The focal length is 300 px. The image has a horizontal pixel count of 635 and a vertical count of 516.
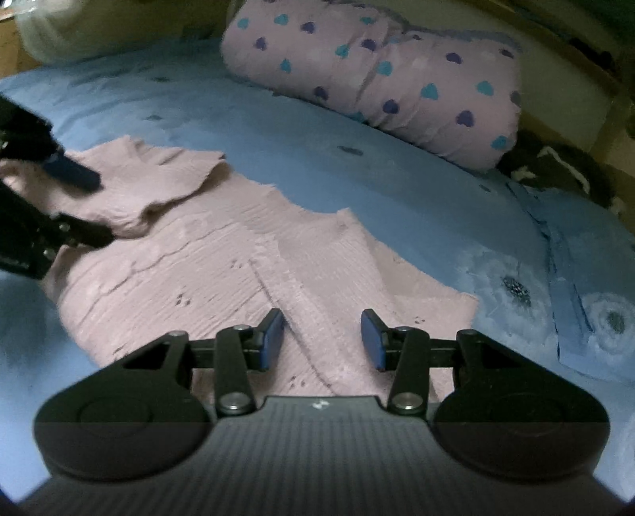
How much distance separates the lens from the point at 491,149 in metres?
0.602

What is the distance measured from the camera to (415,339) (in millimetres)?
90

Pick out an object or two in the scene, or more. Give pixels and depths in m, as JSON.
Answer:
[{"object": "quilt", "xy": [377, 79], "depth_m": 0.619}, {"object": "sweater", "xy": [198, 270], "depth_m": 0.168}]

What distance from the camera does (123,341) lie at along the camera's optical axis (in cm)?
11.7

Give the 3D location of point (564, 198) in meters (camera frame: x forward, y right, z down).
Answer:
(0.576, 0.638, -0.130)

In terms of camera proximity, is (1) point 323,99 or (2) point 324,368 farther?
(1) point 323,99

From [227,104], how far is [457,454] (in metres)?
0.675

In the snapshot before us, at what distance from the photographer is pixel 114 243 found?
0.532 feet

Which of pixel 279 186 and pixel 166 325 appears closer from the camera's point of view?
pixel 166 325

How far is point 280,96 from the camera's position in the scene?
735mm

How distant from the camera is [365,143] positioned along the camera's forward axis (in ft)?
2.004

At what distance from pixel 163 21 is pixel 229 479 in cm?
152.5

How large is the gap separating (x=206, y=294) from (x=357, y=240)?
11.7 centimetres

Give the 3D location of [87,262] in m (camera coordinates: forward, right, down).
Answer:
(0.143, -0.149, 0.009)

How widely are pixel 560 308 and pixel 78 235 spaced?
1.656 ft

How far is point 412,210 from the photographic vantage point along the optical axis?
378 mm

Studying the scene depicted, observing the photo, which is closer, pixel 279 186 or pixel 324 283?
pixel 324 283

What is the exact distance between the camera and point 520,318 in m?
0.260
